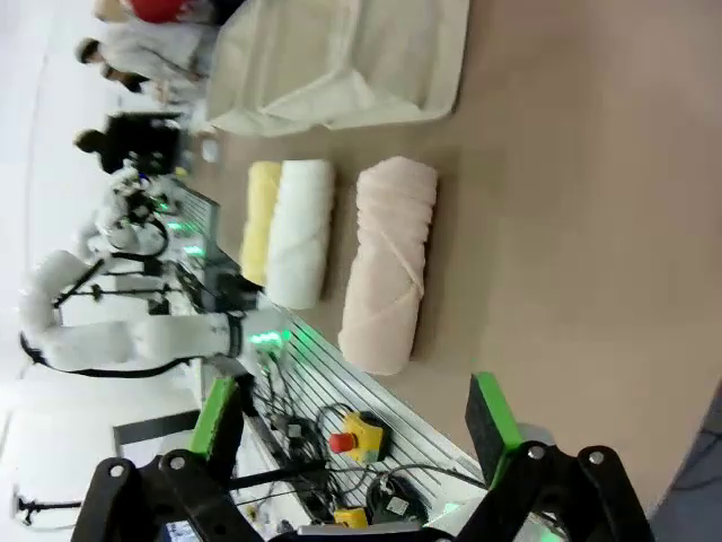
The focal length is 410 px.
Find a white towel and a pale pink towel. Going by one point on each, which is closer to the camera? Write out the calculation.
White towel: pixel (301, 215), depth ≈ 54.7 cm
Pale pink towel: pixel (397, 191), depth ≈ 37.8 cm
Compare the depths: 37.8 < 54.7
Closer: pale pink towel
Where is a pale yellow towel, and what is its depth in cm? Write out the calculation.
Pixel: (264, 174)
Edge pixels: (253, 282), (266, 161)
Apparent size = √((266 − 253)² + (282 − 161)²) = 122 px
Actual size ≈ 20.8 cm
Distance = focal length × actual size ÷ apparent size = 410 × 20.8 ÷ 122 = 69.9 cm
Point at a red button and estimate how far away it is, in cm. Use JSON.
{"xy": [342, 443], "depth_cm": 67.9}
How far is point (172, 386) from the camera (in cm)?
348.0
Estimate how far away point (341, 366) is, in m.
0.843
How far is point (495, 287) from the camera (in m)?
0.351
